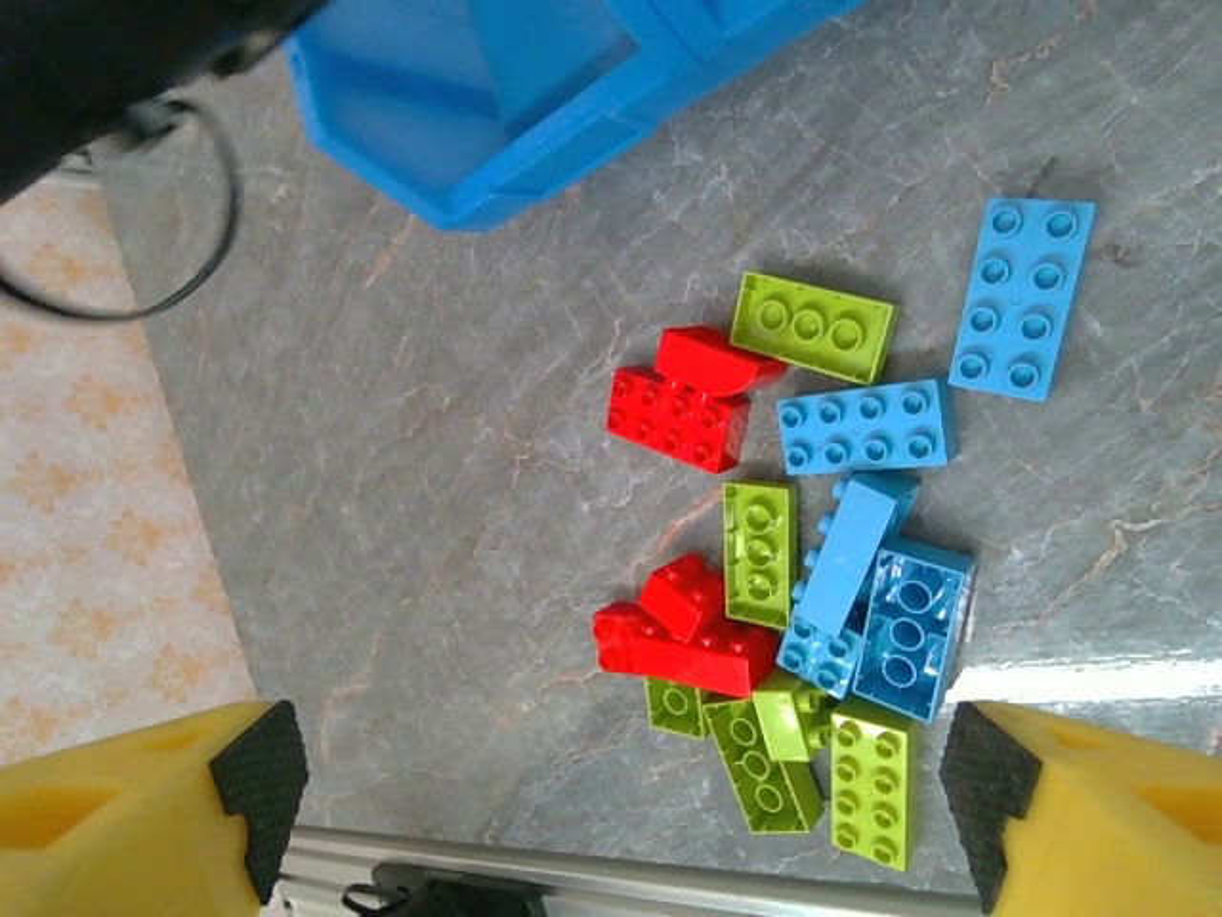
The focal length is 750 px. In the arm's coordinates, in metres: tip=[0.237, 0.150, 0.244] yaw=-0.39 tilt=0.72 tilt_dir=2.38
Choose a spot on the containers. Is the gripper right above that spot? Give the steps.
Containers: pixel (478, 113)
Spot straight below the gripper: (1026, 445)
Gap right in the image: about -0.258 m
Gap up in the image: about 0.144 m
Image right, in the arm's axes = (cos(yaw), sin(yaw)) = (cos(-0.39), sin(-0.39)) = (0.925, -0.380)
Image up, in the arm's axes = (-sin(yaw), cos(yaw)) = (0.380, 0.925)
Move = gap right * image right + gap up * image up = -0.258 * (0.925, -0.380) + 0.144 * (0.380, 0.925) = (-0.184, 0.231) m
Goal = tip + move = (0.237, 0.150) + (-0.184, 0.231) = (0.053, 0.381) m
Length of the move = sqrt((-0.184)^2 + 0.231^2) = 0.295 m
Lined up (within 0.02 m)? 0.295 >= 0.02, so no
